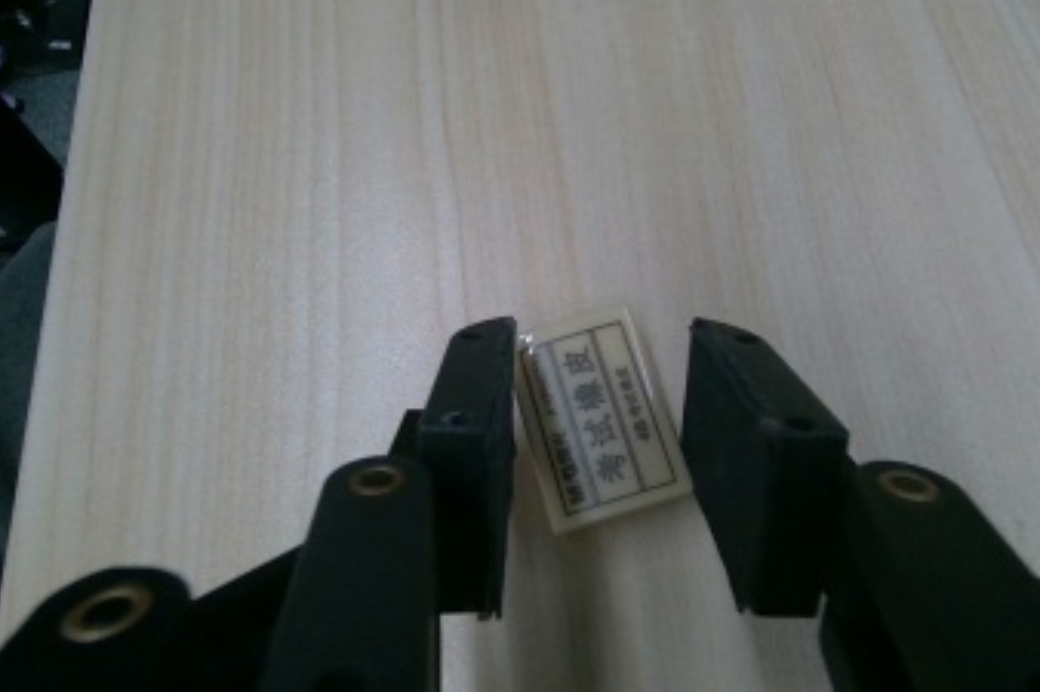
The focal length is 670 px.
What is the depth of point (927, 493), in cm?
6.2
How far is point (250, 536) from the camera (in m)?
0.115
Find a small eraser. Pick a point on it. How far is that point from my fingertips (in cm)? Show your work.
Where the fingertips would meet: at (587, 361), depth ≈ 11.2 cm
Small eraser: at (601, 432), depth ≈ 10.4 cm
Forward = object depth - fingertip depth = 10.4 - 11.2 = -0.8 cm
Right of the fingertips ≈ 0.2 cm
Down from the fingertips ≈ 1.0 cm
Straight-line distance = sqrt(forward^2 + right^2 + down^2) = sqrt((-0.8)^2 + 0.2^2 + 1.0^2) = 1.3 cm
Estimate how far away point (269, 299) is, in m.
0.130
